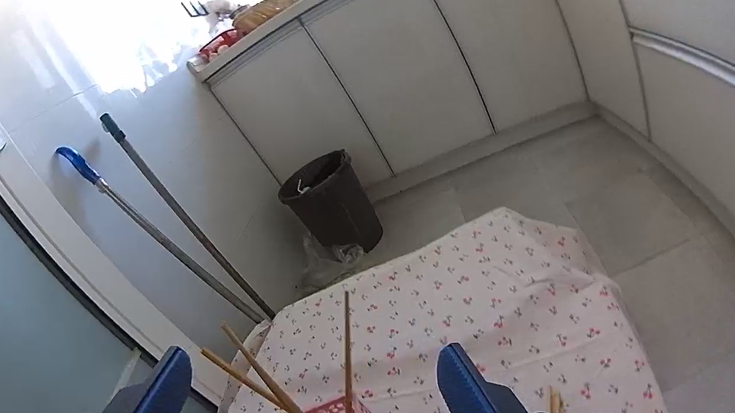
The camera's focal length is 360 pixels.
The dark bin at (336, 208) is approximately 22 centimeters in width.
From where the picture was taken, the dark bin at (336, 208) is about 107 centimeters away.
